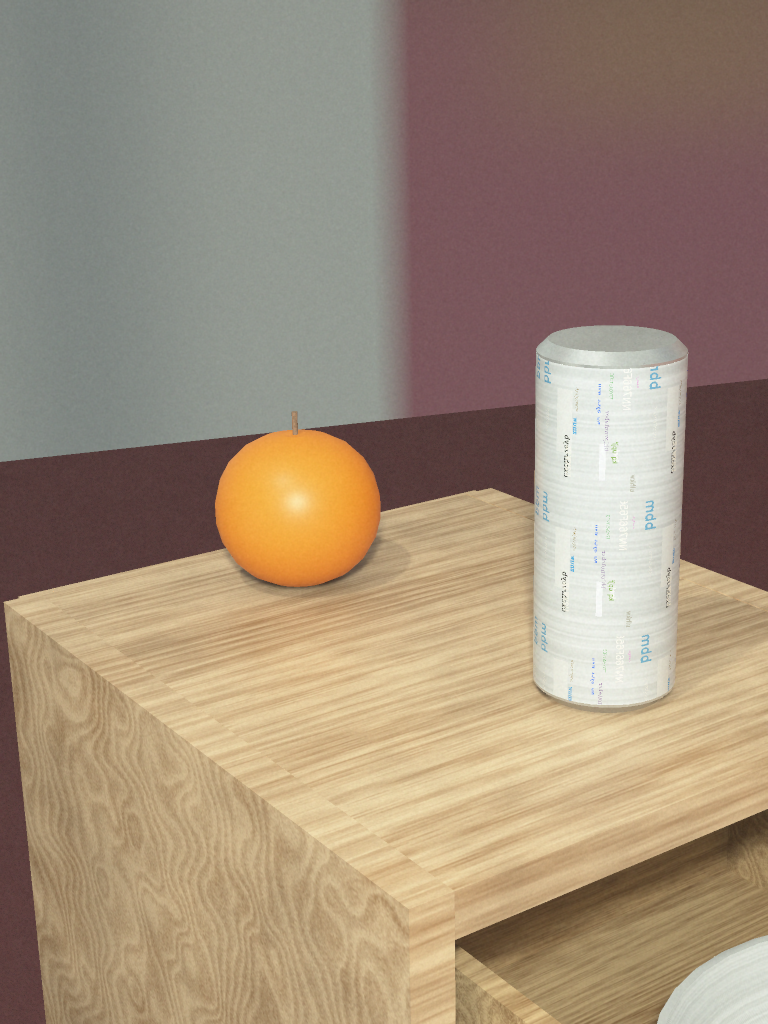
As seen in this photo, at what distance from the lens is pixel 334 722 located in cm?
57.9

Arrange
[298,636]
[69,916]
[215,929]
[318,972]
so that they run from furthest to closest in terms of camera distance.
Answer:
[69,916] → [298,636] → [215,929] → [318,972]

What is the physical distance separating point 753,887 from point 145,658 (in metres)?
0.28

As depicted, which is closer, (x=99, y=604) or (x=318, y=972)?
(x=318, y=972)

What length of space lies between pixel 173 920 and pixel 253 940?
67mm

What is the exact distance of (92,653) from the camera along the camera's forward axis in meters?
0.64

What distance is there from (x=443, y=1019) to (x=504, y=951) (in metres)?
0.15

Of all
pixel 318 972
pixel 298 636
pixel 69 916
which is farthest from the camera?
pixel 69 916

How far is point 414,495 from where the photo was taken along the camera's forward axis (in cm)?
468.0

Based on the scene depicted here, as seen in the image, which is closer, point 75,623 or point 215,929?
point 215,929

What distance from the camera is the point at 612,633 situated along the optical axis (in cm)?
56.8

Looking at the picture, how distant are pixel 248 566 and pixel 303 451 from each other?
0.185ft

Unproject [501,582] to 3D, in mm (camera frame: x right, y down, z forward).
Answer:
(52, 31, 712)

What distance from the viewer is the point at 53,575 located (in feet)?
13.44

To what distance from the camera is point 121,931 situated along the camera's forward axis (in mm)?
658

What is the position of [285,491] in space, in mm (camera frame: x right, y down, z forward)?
(-42, -9, 675)

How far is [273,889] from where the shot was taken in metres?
0.53

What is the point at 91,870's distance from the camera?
0.67 meters

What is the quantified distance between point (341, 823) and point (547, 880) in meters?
0.07

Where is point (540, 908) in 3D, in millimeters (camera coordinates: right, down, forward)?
(62, 158, 636)

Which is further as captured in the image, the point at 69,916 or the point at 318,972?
the point at 69,916

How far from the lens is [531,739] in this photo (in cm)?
56.3

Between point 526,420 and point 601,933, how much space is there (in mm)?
4852
